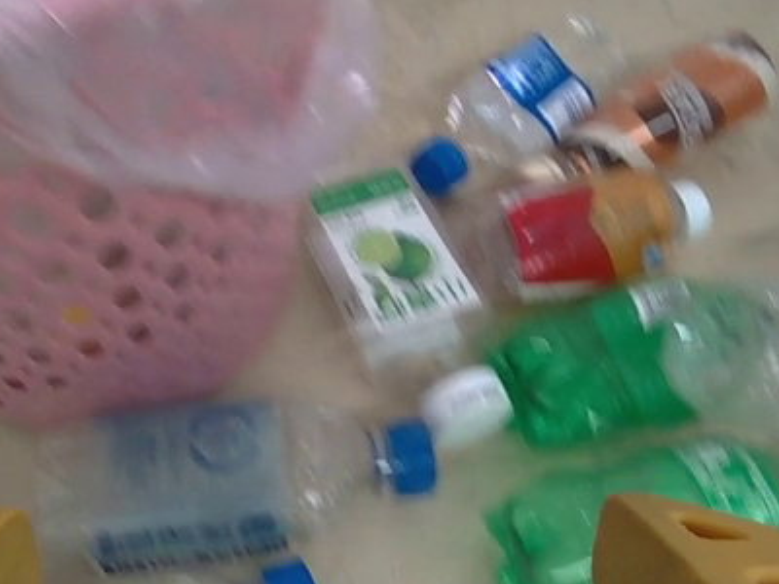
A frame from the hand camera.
Which side of the gripper, right or left, faces away from the brown bottle at (692, 96) in the camera image?
left
Should a rope on the blurred bin at (78, 281) be pulled leftwards to centre it in the frame?
no
